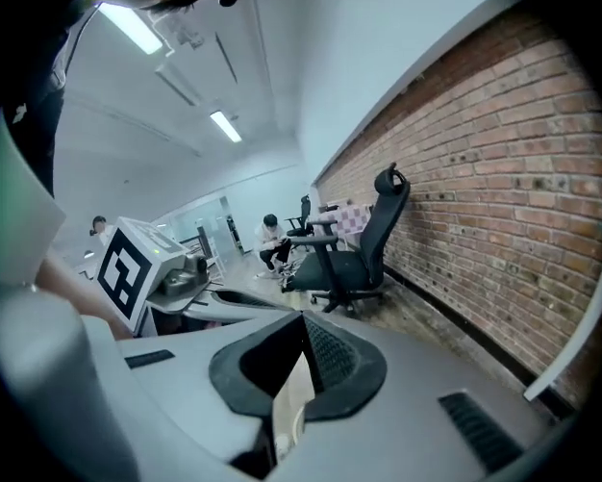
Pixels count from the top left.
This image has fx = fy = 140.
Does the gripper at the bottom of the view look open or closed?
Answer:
It looks closed
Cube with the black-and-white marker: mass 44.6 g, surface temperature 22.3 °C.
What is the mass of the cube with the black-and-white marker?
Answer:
44.6 g
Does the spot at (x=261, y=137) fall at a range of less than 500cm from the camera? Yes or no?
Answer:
Yes.
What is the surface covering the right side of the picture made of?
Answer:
It is a wall of reddish-brown bricks.
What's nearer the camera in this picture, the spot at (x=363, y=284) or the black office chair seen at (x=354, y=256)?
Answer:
The spot at (x=363, y=284).
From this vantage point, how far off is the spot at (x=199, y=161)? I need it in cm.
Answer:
342cm.
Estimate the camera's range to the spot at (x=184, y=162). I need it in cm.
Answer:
334cm.
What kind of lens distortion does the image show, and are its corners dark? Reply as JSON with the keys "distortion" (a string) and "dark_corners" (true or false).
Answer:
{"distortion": "fisheye", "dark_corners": true}
